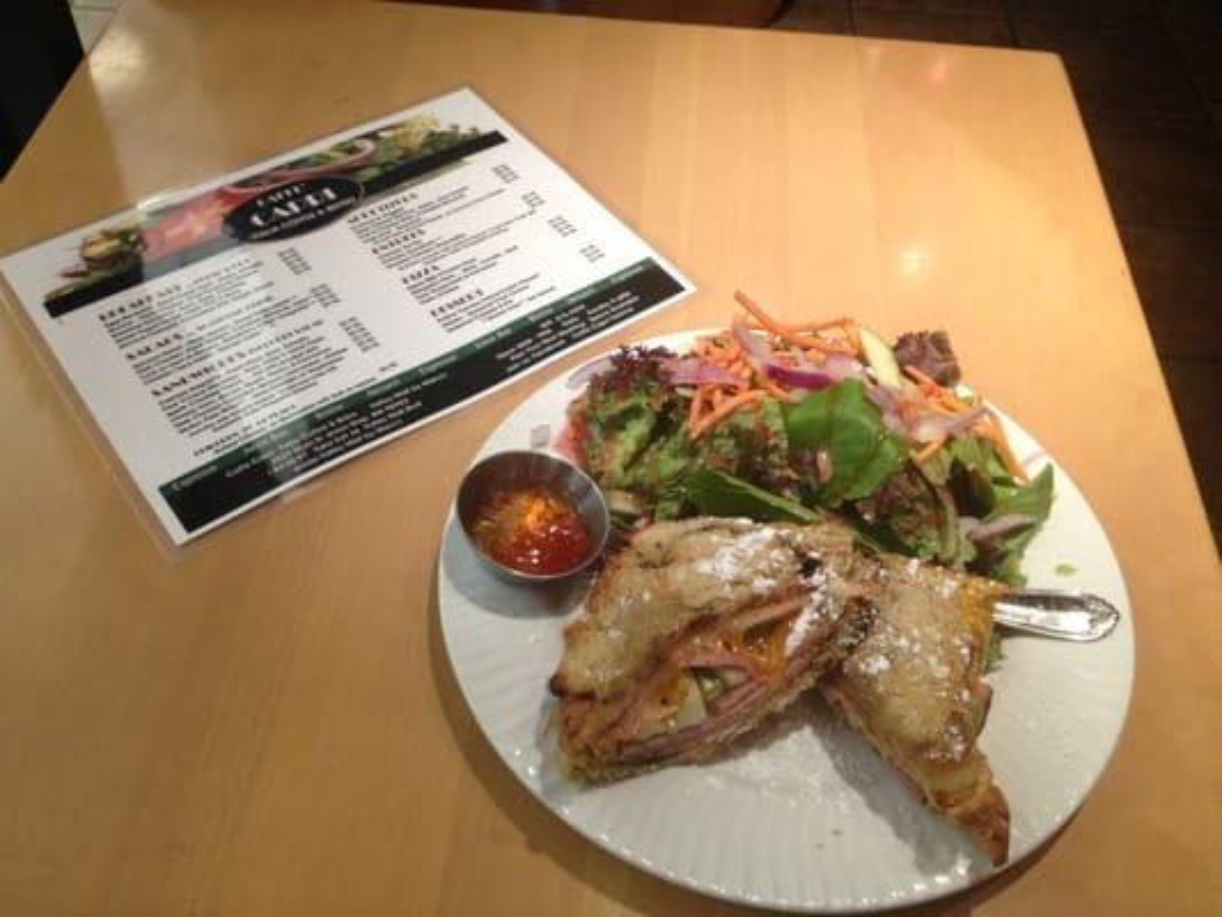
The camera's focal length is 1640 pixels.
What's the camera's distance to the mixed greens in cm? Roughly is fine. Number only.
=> 71
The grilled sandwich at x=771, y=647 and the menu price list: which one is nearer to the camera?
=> grilled sandwich
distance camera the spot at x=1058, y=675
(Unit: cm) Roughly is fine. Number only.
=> 67
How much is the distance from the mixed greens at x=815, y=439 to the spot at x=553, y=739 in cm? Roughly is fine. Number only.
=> 18
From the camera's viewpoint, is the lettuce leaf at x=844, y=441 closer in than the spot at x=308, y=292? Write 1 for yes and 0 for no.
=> 1
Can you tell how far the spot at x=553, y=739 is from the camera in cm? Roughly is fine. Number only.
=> 64
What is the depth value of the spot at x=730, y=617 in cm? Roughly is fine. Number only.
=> 65
